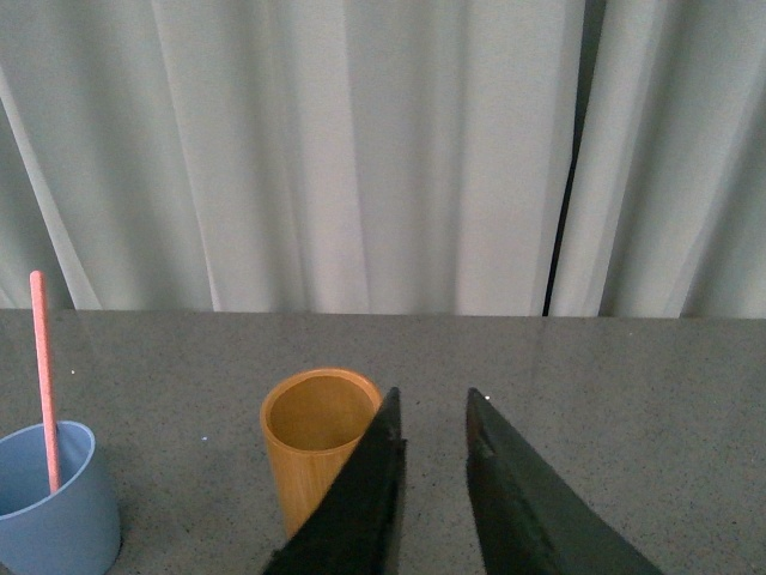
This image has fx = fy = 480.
Question: For the fingers to point straight at the blue cup at (65, 532), how much horizontal and vertical travel is needed in cm?
Answer: 21.4 left / 21.6 down

Question: What's the distance from my viewpoint to the blue cup at (65, 532) in cm? Just the number.
Answer: 30.5

